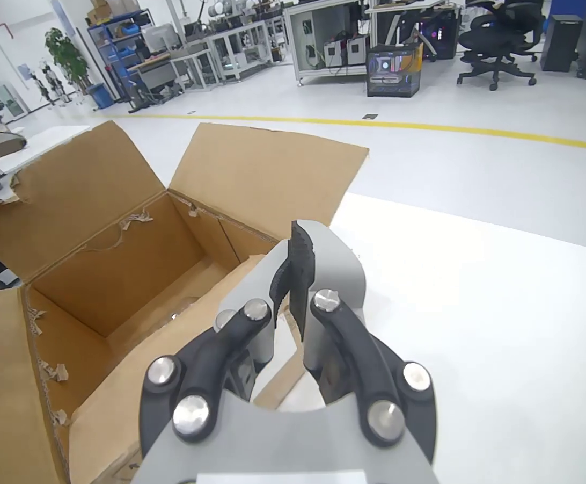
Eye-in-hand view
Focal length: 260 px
Find the real distance, not the image one, between the point at 228,57 and the point at 164,225.
[A] 893 centimeters
[B] 503 centimeters
Answer: [B] 503 centimeters
please estimate depth for the point at 228,57
[A] 232 centimeters
[B] 793 centimeters
[C] 126 centimeters
[D] 429 centimeters
Answer: [D] 429 centimeters
Depth to the point at 117,249, please.
[A] 402 centimeters
[B] 39 centimeters
[C] 185 centimeters
[D] 85 centimeters
Answer: [B] 39 centimeters
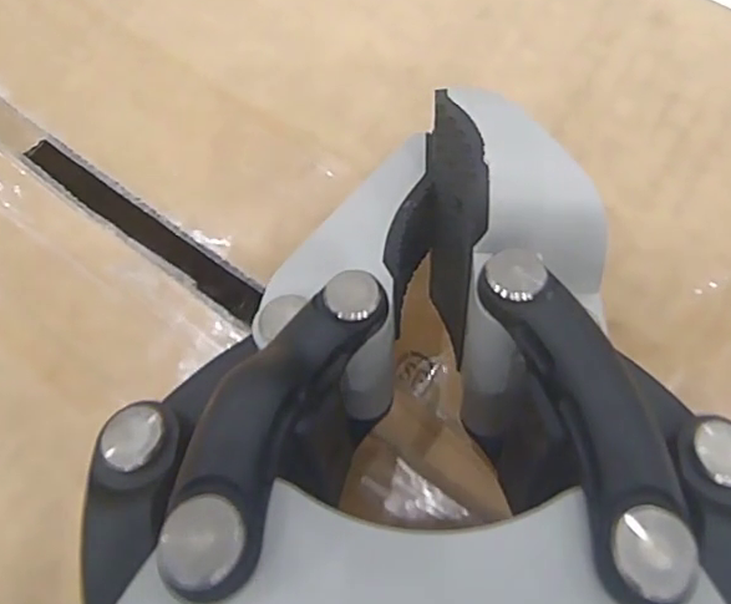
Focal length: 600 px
Find the real distance, not the image one, between the point at 81,325 and the point at 670,107.
[A] 13 centimeters
[B] 22 centimeters
Answer: [A] 13 centimeters
please estimate depth for the point at 81,325
[A] 13 centimeters
[B] 28 centimeters
[C] 61 centimeters
Answer: [A] 13 centimeters
Depth to the point at 670,107, please.
[A] 8 centimeters
[B] 12 centimeters
Answer: [B] 12 centimeters
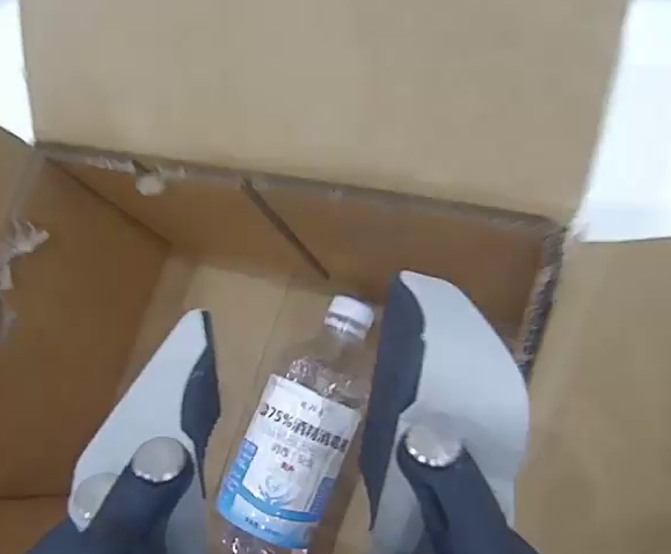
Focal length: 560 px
Find the real distance, not the image one, between the point at 651,538 and the point at 213,73.
[A] 38 centimeters
[B] 25 centimeters
Answer: [B] 25 centimeters
please estimate depth for the point at 145,468
[A] 5 centimeters
[B] 2 centimeters
[C] 8 centimeters
[D] 15 centimeters
Answer: [C] 8 centimeters
Depth to the point at 108,128, please.
[A] 31 centimeters
[B] 54 centimeters
Answer: [A] 31 centimeters
